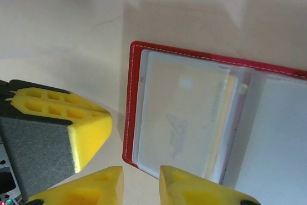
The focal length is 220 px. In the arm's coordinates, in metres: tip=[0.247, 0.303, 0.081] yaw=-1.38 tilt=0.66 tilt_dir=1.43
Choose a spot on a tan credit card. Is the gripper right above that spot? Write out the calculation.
Tan credit card: pixel (223, 111)
Where the gripper would land: (195, 132)
Error right in the image: about 0.016 m
Error up in the image: about 0.017 m
Image right, in the arm's axes = (cos(yaw), sin(yaw)) = (cos(-1.38), sin(-1.38)) = (0.190, -0.982)
Image up, in the arm's axes = (-sin(yaw), cos(yaw)) = (0.982, 0.190)
Move = error right * image right + error up * image up = 0.016 * (0.190, -0.982) + 0.017 * (0.982, 0.190) = (0.020, -0.012) m
New position = tip + move = (0.247, 0.303) + (0.020, -0.012) = (0.267, 0.291) m
Length of the move = sqrt(0.020^2 + (-0.012)^2) = 0.023 m
Lined up (within 0.02 m)? 0.023 >= 0.02, so no
